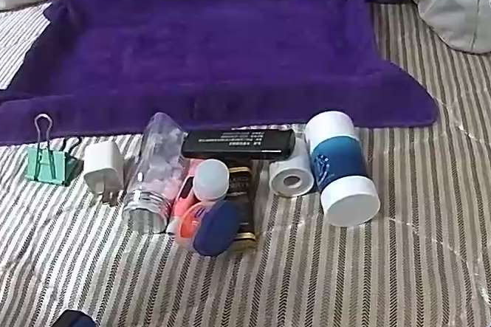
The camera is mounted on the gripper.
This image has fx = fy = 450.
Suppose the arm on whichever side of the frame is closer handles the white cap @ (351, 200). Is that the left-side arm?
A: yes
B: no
B: no
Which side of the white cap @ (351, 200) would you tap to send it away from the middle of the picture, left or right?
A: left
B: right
A: left
